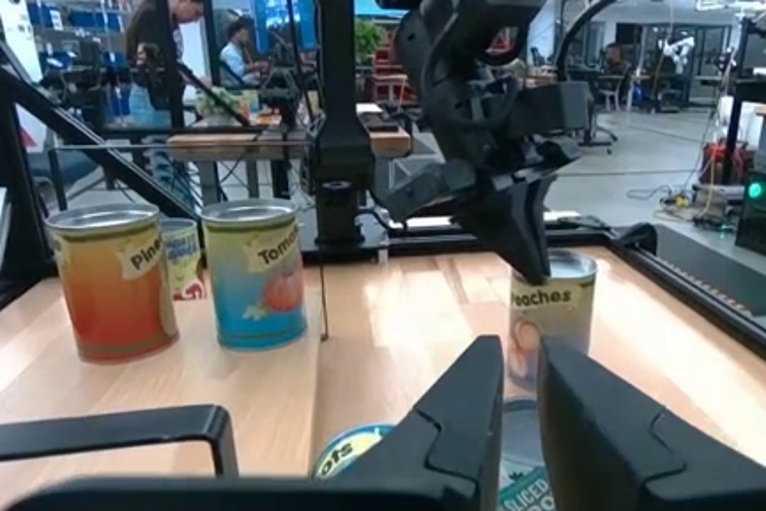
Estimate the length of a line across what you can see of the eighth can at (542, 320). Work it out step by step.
Real span ≈ 6.2 cm
Edge pixels: (510, 317), (591, 325)
Apparent span = √((591 − 510)² + (325 − 317)²) = 81 px
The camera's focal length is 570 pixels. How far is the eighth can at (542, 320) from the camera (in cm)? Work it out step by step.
Distance = focal length × real span ÷ apparent span = 570 × 6.2 ÷ 81 = 43.6 cm
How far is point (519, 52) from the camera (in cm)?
38.0
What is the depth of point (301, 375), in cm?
38.9
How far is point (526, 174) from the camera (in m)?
0.402
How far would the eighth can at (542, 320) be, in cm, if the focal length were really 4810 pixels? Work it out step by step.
Distance = focal length × real span ÷ apparent span = 4810 × 6.2 ÷ 81 = 368.2 cm
